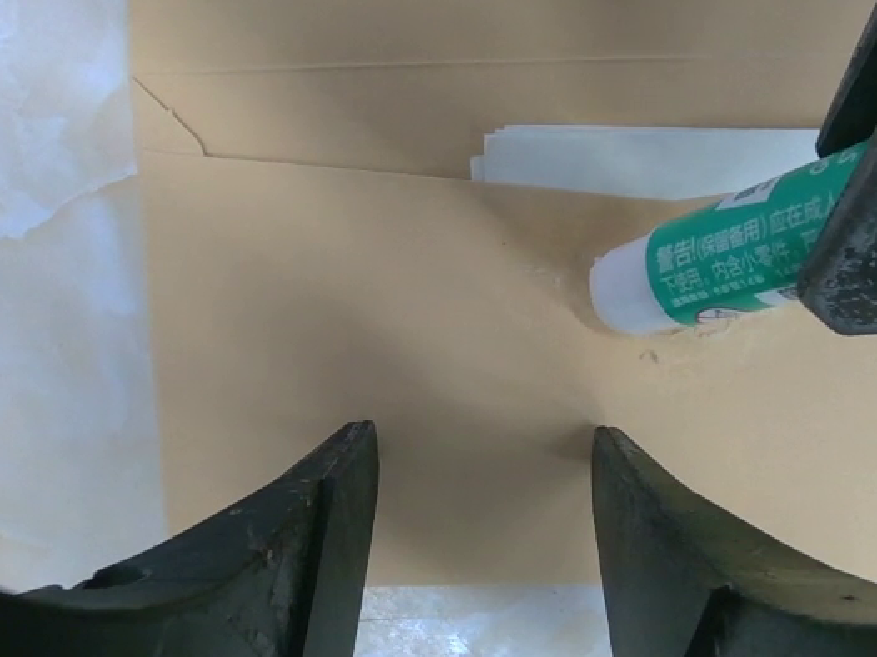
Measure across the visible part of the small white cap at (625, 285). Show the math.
Actual span ~ 1.7 cm
Edges: (612, 250), (644, 334)
Span in the image = sqrt((644 - 612)**2 + (334 - 250)**2) = 90 px
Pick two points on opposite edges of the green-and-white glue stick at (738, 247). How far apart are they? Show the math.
Actual span ~ 1.8 cm
Edges: (720, 202), (763, 306)
Span in the image = sqrt((763 - 720)**2 + (306 - 202)**2) = 113 px
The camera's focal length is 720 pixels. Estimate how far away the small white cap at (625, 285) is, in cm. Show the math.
Distance = focal length * actual span / span in the image = 720 * 1.7 / 90 = 13.6 cm
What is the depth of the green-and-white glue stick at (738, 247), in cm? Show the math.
Distance = focal length * actual span / span in the image = 720 * 1.8 / 113 = 11.5 cm
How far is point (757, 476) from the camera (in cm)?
15.4
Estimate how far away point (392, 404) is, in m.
0.154
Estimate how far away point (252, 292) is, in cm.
15.1
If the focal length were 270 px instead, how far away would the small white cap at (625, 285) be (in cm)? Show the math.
Distance = focal length * actual span / span in the image = 270 * 1.7 / 90 = 5.1 cm
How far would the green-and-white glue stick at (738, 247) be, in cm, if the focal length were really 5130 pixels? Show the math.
Distance = focal length * actual span / span in the image = 5130 * 1.8 / 113 = 81.7 cm
